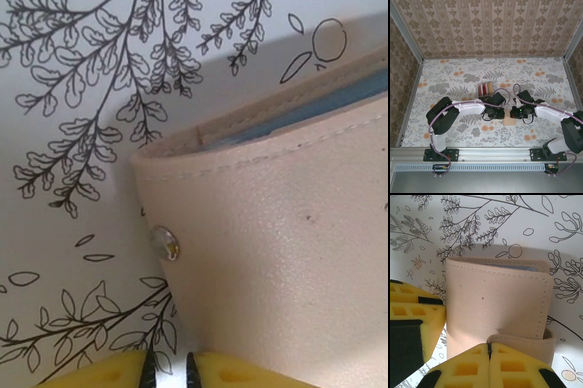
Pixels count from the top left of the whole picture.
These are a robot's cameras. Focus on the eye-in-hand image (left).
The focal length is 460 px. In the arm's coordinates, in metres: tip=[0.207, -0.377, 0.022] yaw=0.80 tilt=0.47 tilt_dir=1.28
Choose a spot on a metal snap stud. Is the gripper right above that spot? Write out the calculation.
Metal snap stud: at (164, 243)
Going straight down, the gripper lands at: (160, 355)
Gap right in the picture ≈ -0.003 m
Gap up in the picture ≈ 0.029 m
Picture right, in the arm's axes = (cos(yaw), sin(yaw)) = (cos(0.80), sin(0.80)) = (0.697, 0.717)
Picture up, in the arm's axes = (-sin(yaw), cos(yaw)) = (-0.717, 0.697)
Move = gap right * picture right + gap up * picture up = -0.003 * (0.697, 0.717) + 0.029 * (-0.717, 0.697) = (-0.023, 0.018) m
Goal = tip + move = (0.207, -0.377) + (-0.023, 0.018) = (0.184, -0.359) m
Distance to move = sqrt((-0.023)^2 + 0.018^2) = 0.029 m
Lined up (within 0.02 m)? 0.029 >= 0.02, so no
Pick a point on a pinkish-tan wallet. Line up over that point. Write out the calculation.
Pinkish-tan wallet: at (326, 226)
Going straight down, the gripper lands at: (160, 355)
Gap right in the picture ≈ 0.022 m
Gap up in the picture ≈ 0.031 m
Picture right, in the arm's axes = (cos(yaw), sin(yaw)) = (cos(0.80), sin(0.80)) = (0.697, 0.717)
Picture up, in the arm's axes = (-sin(yaw), cos(yaw)) = (-0.717, 0.697)
Move = gap right * picture right + gap up * picture up = 0.022 * (0.697, 0.717) + 0.031 * (-0.717, 0.697) = (-0.007, 0.037) m
Goal = tip + move = (0.207, -0.377) + (-0.007, 0.037) = (0.200, -0.340) m
Distance to move = sqrt((-0.007)^2 + 0.037^2) = 0.038 m
Already lined up (within 0.02 m)? 0.038 >= 0.02, so no
